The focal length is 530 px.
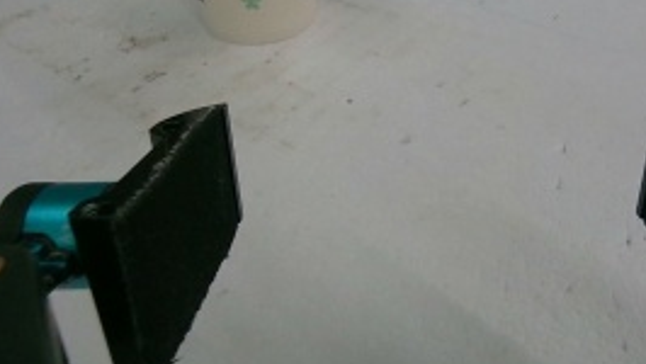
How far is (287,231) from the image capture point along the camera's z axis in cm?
15.8

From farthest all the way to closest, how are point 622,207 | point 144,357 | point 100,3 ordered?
point 100,3, point 622,207, point 144,357

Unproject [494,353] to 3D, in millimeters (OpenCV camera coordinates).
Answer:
(41, 41, 124)

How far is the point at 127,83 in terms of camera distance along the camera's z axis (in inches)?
8.72

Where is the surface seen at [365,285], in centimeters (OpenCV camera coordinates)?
(1.2, 2.8, 14.2)

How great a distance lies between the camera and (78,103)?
0.21 metres

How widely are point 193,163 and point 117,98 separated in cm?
13.8

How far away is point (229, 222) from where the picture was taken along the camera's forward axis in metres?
0.11

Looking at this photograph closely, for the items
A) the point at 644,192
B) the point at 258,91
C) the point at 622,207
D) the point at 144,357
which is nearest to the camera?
the point at 144,357

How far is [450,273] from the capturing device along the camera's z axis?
5.59 inches

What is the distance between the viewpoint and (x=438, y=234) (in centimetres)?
15.2

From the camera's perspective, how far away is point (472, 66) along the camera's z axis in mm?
212

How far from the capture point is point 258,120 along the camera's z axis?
0.648 feet

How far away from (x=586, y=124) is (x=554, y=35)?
6.5cm

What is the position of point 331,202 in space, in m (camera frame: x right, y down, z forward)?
(0.003, 0.006, 0.165)

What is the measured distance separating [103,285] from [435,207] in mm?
106

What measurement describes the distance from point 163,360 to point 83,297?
7.2cm

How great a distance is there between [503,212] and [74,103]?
16.5 cm

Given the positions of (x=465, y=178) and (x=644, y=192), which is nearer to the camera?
(x=644, y=192)

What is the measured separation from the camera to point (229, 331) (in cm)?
13.7

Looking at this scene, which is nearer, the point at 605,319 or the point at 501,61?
the point at 605,319

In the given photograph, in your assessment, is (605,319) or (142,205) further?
(605,319)

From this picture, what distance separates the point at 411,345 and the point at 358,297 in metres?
0.02
